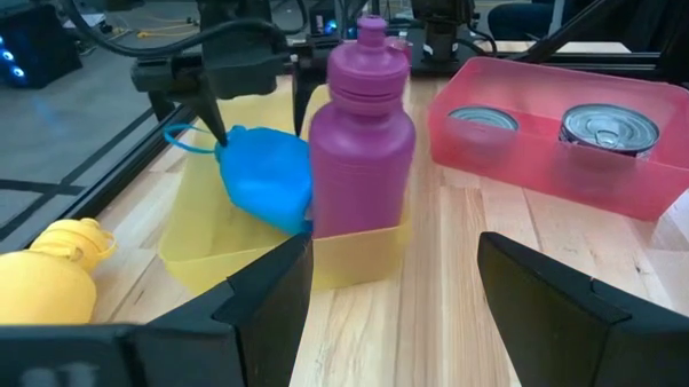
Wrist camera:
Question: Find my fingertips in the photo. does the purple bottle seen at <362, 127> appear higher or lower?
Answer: higher

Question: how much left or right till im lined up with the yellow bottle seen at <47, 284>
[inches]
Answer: 9.2 left

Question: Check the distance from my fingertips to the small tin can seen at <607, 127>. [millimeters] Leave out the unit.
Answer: 352

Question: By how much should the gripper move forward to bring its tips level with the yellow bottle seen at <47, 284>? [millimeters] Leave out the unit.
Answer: 119

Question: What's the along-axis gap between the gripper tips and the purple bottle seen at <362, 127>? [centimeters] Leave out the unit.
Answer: 13.7

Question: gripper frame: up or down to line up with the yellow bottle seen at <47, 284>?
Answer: down

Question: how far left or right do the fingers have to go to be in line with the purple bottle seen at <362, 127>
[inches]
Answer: 0.6 left

